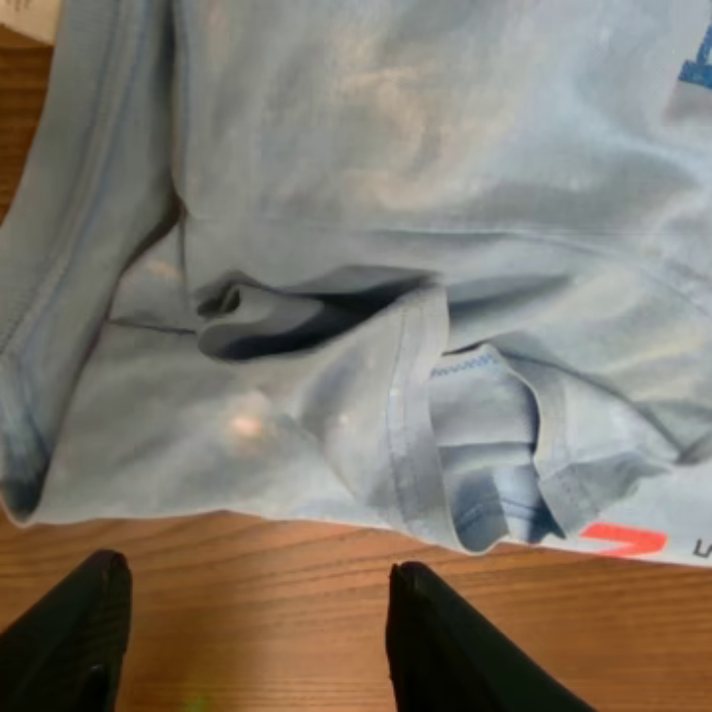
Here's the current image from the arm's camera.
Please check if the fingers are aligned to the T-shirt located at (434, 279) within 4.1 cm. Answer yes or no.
no
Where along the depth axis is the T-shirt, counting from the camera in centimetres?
The depth at the T-shirt is 20.8 cm.
